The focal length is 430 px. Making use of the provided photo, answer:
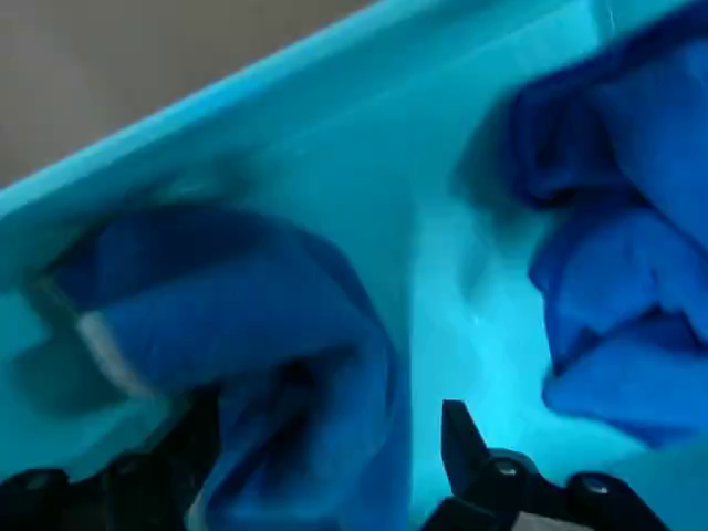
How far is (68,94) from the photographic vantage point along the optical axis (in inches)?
6.42

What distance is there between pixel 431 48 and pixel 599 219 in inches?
3.85

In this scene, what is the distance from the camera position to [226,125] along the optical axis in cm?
9.3

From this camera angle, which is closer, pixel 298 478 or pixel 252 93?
pixel 252 93

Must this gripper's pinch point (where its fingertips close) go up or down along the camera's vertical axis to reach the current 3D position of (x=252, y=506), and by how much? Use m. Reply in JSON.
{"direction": "down", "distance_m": 0.025}

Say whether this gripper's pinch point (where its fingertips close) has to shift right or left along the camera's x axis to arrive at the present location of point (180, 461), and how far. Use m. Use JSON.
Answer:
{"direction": "left", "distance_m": 0.038}

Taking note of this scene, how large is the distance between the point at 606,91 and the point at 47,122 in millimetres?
210

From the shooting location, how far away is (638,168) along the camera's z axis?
0.14 m

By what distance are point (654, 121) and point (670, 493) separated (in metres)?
0.18

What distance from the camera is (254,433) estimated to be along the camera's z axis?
142mm

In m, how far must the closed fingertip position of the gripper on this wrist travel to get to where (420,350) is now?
0.06

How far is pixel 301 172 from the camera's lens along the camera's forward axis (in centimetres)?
17.3

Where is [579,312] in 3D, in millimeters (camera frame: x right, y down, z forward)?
(92, 17, 176)

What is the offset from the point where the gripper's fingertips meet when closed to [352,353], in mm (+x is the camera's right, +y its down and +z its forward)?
(7, -25, -21)

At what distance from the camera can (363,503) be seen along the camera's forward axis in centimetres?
14.3

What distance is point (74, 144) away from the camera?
0.555ft

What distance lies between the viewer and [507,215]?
7.14 inches

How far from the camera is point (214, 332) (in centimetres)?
12.1

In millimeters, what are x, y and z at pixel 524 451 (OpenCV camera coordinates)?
(88, 93, 221)

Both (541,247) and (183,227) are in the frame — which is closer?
(183,227)

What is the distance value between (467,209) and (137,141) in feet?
0.44

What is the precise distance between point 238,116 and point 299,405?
93mm

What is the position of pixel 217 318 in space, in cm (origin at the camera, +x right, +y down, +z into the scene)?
(-3.9, 1.3, 12.1)

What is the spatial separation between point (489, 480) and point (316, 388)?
0.06 metres

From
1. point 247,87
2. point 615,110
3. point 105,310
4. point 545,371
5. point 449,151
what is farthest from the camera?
point 545,371

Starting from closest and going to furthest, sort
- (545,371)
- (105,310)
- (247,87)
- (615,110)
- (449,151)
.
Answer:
(247,87), (105,310), (615,110), (449,151), (545,371)

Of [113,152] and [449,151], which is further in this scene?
[449,151]
